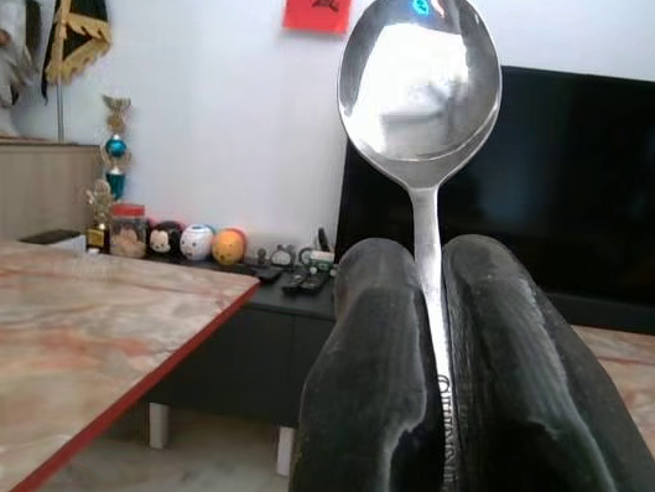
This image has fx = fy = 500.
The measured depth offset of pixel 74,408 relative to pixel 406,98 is 0.336 m.
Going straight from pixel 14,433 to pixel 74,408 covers 0.050 m.
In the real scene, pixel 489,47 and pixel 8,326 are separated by 0.667 m, point to point.
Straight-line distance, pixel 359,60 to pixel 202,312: 0.658 m.
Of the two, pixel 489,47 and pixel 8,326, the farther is pixel 8,326.
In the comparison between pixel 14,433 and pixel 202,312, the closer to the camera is pixel 14,433.
